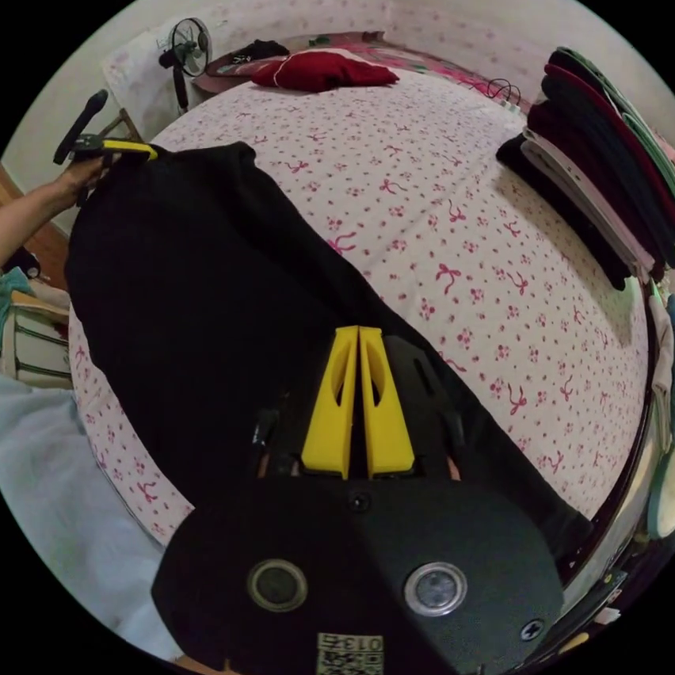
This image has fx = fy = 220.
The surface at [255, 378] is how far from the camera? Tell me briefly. Estimated at 18.0 centimetres.
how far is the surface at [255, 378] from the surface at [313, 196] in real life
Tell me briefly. Roughly 21.7 centimetres.
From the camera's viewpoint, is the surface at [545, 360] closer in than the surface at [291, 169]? Yes.
